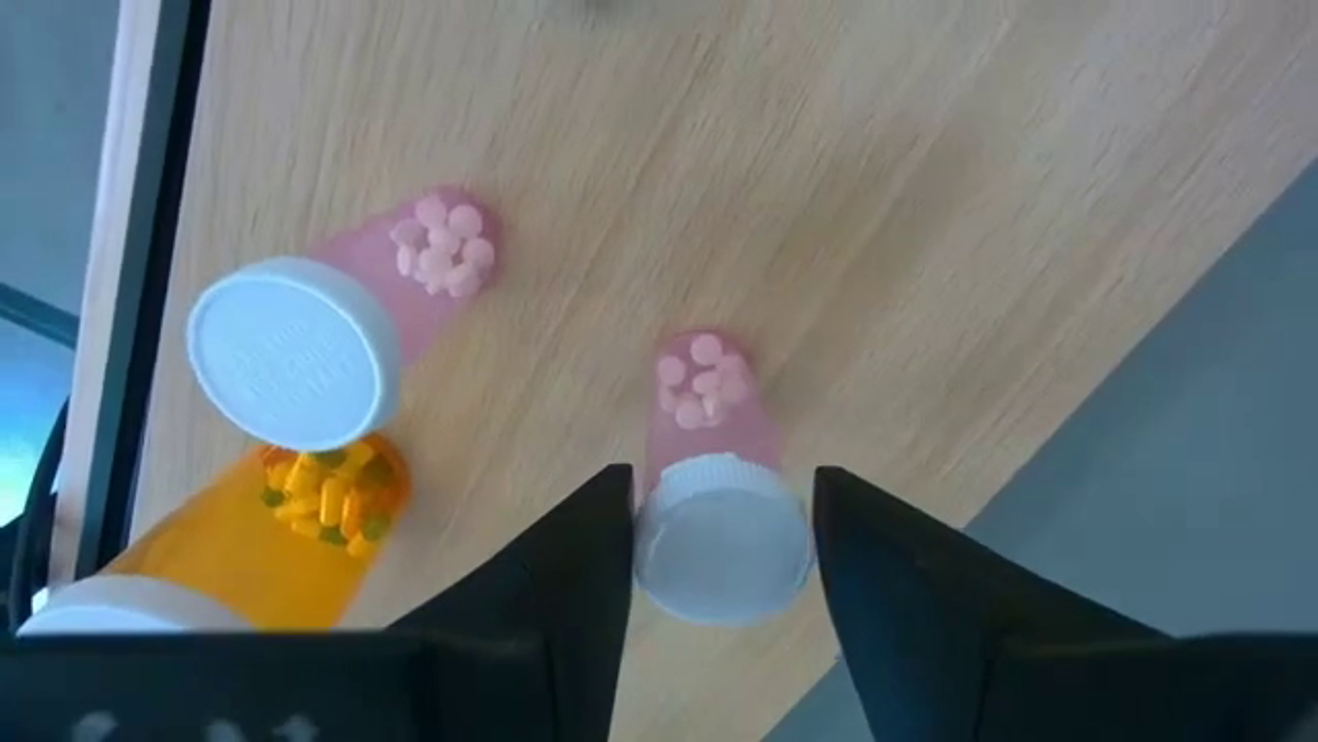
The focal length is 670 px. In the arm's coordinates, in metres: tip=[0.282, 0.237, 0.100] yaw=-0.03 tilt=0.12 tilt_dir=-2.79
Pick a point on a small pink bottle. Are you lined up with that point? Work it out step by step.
Small pink bottle: pixel (725, 557)
Going straight down, the gripper lands at: (726, 493)
Offset right in the picture ≈ 0.000 m
Offset up in the picture ≈ -0.001 m
Picture right, in the arm's axes = (cos(yaw), sin(yaw)) = (cos(-0.03), sin(-0.03)) = (1.000, -0.030)
Picture up, in the arm's axes = (-sin(yaw), cos(yaw)) = (0.030, 1.000)
Move = offset right * picture right + offset up * picture up = 0.000 * (1.000, -0.030) + (-0.001) * (0.030, 1.000) = (0.000, -0.001) m
Target = tip + move = (0.282, 0.237) + (0.000, -0.001) = (0.282, 0.236) m
Length of the move = sqrt(0.000^2 + (-0.001)^2) = 0.001 m
Lined up (within 0.02 m)? 0.001 < 0.02, so yes
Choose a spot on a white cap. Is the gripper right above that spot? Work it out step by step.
White cap: pixel (295, 353)
Going straight down, the gripper lands at: (726, 493)
Offset right in the picture ≈ -0.056 m
Offset up in the picture ≈ 0.030 m
Picture right, in the arm's axes = (cos(yaw), sin(yaw)) = (cos(-0.03), sin(-0.03)) = (1.000, -0.030)
Picture up, in the arm's axes = (-sin(yaw), cos(yaw)) = (0.030, 1.000)
Move = offset right * picture right + offset up * picture up = -0.056 * (1.000, -0.030) + 0.030 * (0.030, 1.000) = (-0.055, 0.032) m
Target = tip + move = (0.282, 0.237) + (-0.055, 0.032) = (0.227, 0.269) m
Length of the move = sqrt((-0.055)^2 + 0.032^2) = 0.064 m
Lined up (within 0.02 m)? 0.064 >= 0.02, so no
